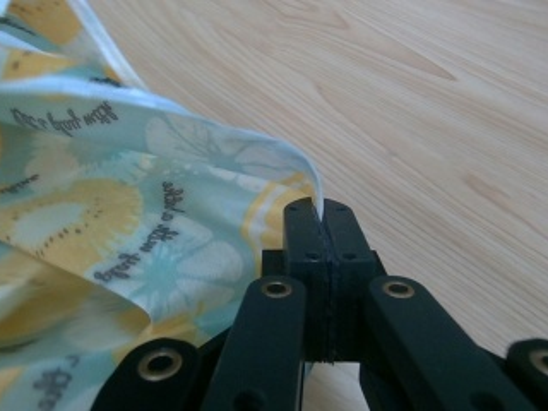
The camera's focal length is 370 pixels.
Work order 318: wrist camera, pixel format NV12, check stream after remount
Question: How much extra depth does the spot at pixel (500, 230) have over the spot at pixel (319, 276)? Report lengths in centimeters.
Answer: approx. 7.8 cm

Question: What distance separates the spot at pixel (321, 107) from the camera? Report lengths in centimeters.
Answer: approx. 19.8 cm

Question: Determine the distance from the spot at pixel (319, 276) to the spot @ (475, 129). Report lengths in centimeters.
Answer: approx. 14.8 cm

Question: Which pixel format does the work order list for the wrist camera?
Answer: The work order lists NV12 as the pixel format.

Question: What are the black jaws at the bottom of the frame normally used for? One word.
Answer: Gripping

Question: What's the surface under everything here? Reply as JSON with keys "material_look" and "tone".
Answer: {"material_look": "wood grain", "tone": "light"}

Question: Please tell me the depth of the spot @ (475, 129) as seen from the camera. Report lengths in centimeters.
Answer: approx. 18.3 cm

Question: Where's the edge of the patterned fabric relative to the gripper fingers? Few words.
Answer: Between the fingertips

